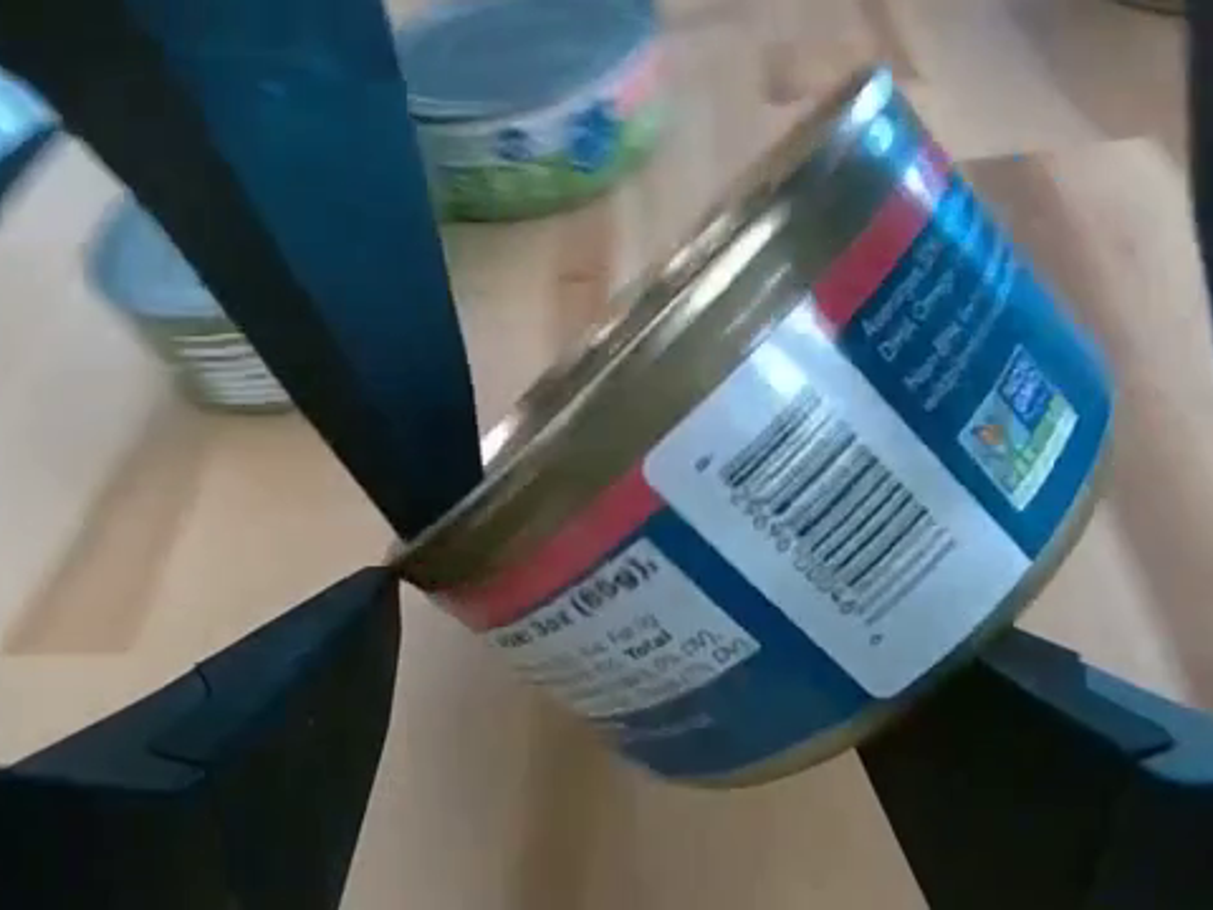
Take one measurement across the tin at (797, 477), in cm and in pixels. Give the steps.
Real span ≈ 6.1 cm
Opposite edges: (567, 706), (1020, 258)
Span in pixels = √((1020 - 567)² + (706 - 258)²) = 637 px
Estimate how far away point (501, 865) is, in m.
0.12
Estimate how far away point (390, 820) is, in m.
0.13
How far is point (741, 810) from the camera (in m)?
0.12
